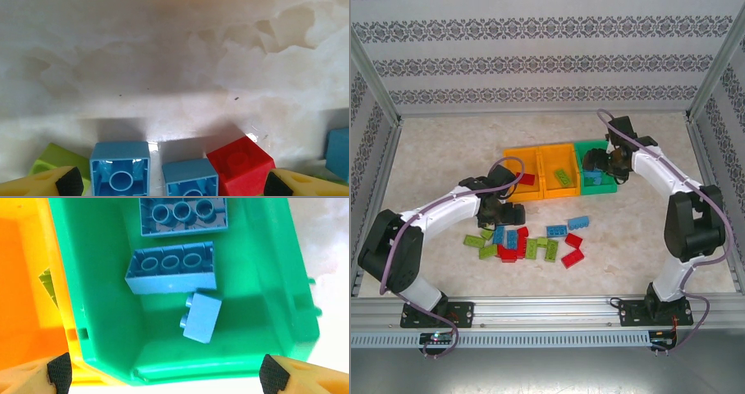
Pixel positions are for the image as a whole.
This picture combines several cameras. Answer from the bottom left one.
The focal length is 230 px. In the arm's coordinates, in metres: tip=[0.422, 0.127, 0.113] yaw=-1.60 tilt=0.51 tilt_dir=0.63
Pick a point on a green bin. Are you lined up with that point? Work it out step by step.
Green bin: at (93, 313)
Going straight down, the gripper lands at: (195, 327)
Error right in the image ~ -0.052 m
Error up in the image ~ 0.014 m
Image right, in the arm's axes = (cos(yaw), sin(yaw)) = (cos(-1.60), sin(-1.60)) = (-0.029, -1.000)
Image up, in the arm's axes = (-sin(yaw), cos(yaw)) = (1.000, -0.029)
Move = error right * image right + error up * image up = -0.052 * (-0.029, -1.000) + 0.014 * (1.000, -0.029) = (0.016, 0.052) m
Target = tip + move = (0.422, 0.127) + (0.016, 0.052) = (0.438, 0.179) m
Length of the move = sqrt(0.016**2 + 0.052**2) = 0.054 m
Lined up (within 0.02 m)? 0.054 >= 0.02, so no
